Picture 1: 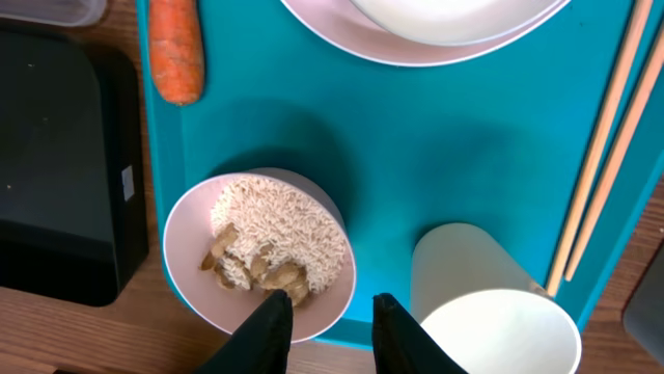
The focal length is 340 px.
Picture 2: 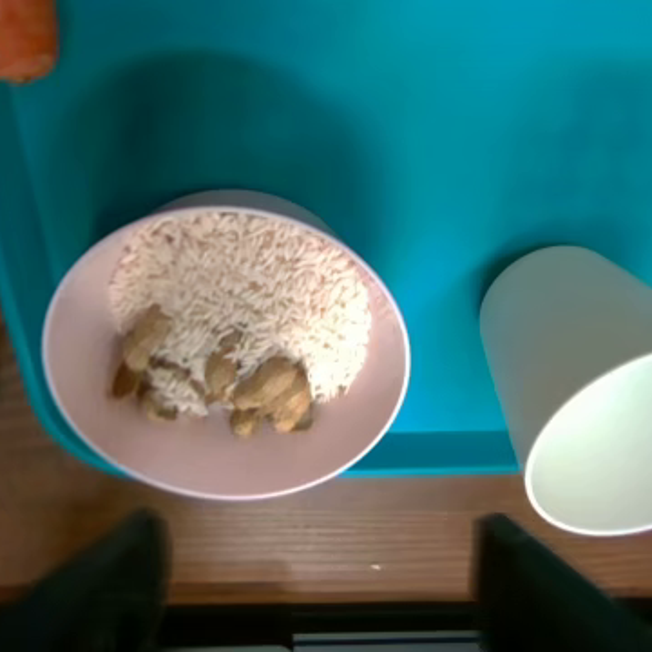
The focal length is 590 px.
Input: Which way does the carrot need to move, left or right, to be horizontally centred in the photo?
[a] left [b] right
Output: b
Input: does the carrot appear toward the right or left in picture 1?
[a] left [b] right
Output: a
